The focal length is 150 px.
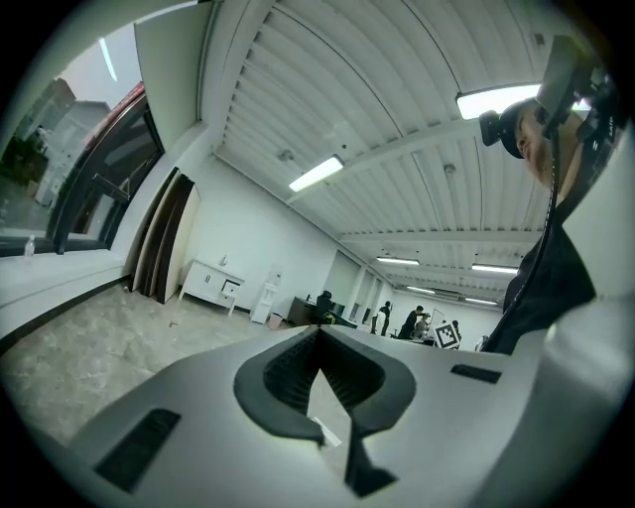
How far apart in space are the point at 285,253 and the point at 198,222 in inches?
81.57

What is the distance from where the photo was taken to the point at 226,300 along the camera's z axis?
8.324 feet

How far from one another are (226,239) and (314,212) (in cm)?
224.8

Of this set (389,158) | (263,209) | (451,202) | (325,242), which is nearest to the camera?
(389,158)

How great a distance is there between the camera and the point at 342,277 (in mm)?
5119

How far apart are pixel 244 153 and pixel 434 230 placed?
408.6cm

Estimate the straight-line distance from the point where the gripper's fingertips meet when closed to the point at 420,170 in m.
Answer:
2.249

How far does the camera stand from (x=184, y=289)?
6.788ft

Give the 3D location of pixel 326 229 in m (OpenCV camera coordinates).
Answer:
(0.266, -0.708, 4.265)

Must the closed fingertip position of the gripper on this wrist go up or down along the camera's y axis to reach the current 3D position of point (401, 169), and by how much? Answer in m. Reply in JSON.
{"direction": "up", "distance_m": 1.198}

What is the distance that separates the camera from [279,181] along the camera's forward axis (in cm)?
312.7

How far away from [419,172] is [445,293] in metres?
4.697

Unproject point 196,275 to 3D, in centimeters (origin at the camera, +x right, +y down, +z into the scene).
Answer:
(-210.1, 36.6, 220.8)

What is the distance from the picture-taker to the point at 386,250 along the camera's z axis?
428.2cm

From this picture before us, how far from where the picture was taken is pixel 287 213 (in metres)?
3.734

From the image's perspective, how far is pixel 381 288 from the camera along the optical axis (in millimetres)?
5444

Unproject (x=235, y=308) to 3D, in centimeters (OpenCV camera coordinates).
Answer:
(-185.0, 121.6, 306.0)

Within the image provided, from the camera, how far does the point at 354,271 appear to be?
545.8 cm

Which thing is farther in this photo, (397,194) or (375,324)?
(375,324)

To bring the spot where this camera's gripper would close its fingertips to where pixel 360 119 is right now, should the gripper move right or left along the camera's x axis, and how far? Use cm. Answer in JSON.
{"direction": "right", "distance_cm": 47.1}

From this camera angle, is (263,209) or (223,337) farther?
(263,209)

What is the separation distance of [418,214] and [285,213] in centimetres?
295.4

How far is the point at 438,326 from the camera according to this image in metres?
0.309

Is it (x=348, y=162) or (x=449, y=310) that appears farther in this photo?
(x=449, y=310)

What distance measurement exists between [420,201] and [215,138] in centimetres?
376.3

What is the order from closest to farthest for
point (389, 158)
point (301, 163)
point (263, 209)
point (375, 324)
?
point (389, 158) → point (301, 163) → point (263, 209) → point (375, 324)

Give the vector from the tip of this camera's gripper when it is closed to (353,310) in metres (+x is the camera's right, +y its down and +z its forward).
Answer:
(1.316, 1.996, 5.158)
